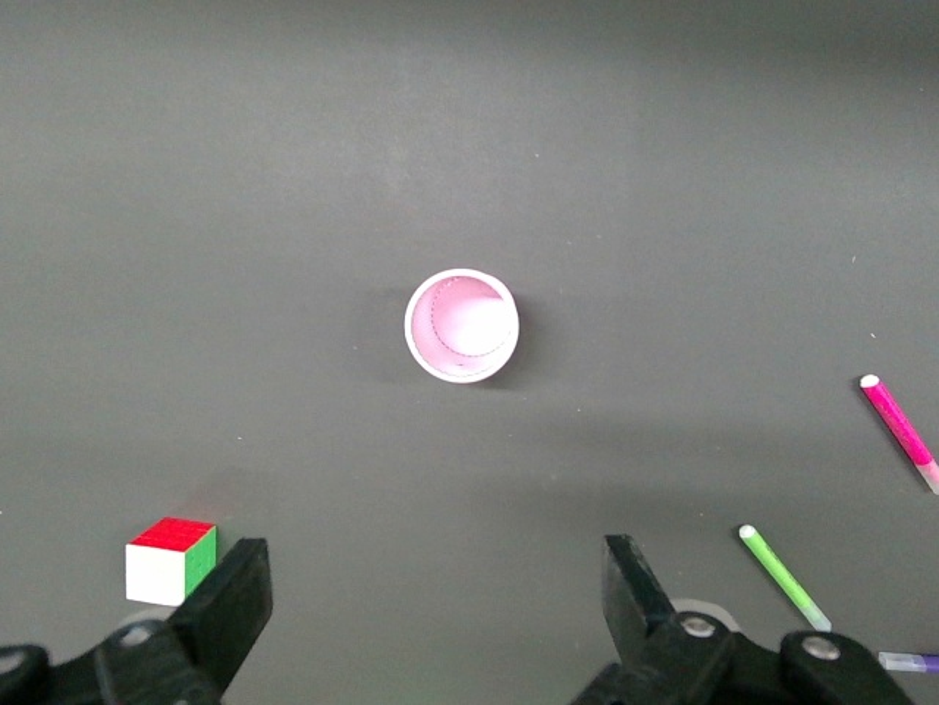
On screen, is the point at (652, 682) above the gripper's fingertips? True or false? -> false
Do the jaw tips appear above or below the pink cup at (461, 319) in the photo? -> below
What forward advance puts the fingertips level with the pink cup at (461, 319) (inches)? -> about 15.0 in
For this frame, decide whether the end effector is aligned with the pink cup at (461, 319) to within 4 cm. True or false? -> false
